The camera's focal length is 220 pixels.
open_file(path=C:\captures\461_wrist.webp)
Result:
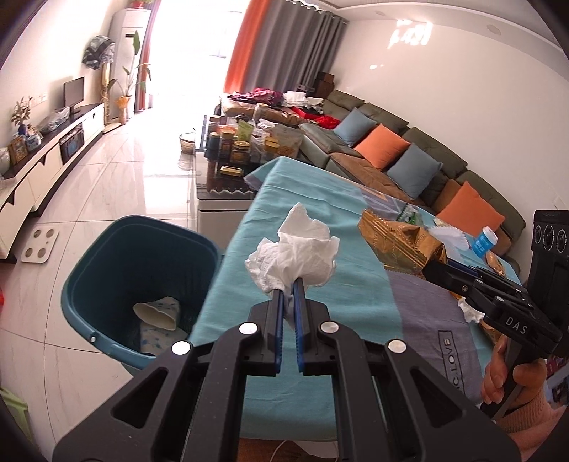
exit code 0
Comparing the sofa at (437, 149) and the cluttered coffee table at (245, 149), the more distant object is the sofa.
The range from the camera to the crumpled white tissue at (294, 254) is 12 cm.
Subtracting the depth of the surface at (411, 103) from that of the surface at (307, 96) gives 113 cm.
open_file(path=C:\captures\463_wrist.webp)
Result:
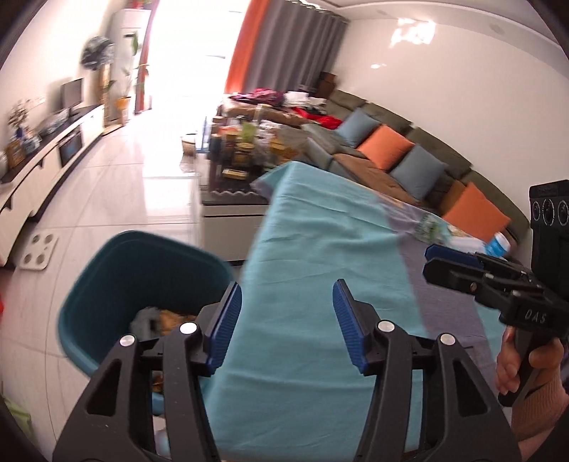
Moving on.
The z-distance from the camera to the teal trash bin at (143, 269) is 23 cm.
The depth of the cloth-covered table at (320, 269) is 20 cm.
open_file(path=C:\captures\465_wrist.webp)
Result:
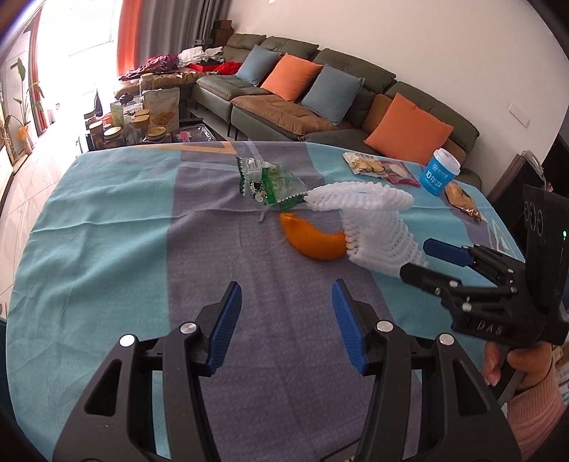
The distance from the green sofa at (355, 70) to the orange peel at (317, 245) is 158 cm.
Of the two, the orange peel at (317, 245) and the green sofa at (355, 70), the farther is the green sofa.
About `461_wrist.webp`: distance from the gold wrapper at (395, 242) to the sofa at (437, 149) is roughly 182 cm
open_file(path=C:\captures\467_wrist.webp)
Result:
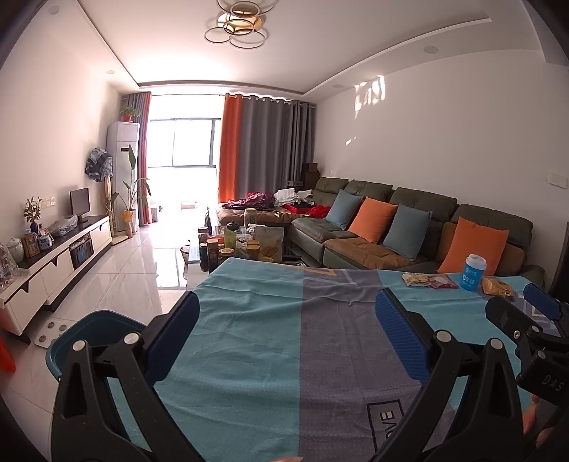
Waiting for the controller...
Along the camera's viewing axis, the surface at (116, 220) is 232 cm out.
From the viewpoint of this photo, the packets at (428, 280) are 38 cm away.
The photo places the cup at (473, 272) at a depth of 34 cm.
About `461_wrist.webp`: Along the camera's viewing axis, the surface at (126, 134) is 176 cm out.
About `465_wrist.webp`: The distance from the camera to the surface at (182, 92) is 158 cm.
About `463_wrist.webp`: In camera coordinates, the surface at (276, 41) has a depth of 232 cm.
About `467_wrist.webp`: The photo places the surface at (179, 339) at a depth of 8 cm.
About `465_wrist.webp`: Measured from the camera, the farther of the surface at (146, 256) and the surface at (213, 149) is the surface at (213, 149).
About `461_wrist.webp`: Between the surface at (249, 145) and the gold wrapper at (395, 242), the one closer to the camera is the gold wrapper at (395, 242).
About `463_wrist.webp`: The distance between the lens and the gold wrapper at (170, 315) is 25 cm.
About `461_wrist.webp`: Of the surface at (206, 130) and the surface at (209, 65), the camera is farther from the surface at (209, 65).
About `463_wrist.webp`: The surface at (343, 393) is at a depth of 12 cm.
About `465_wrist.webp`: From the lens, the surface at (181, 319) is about 11 cm away.
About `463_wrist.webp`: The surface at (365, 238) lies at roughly 26 cm from the camera.
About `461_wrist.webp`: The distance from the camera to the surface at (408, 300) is 22 cm.
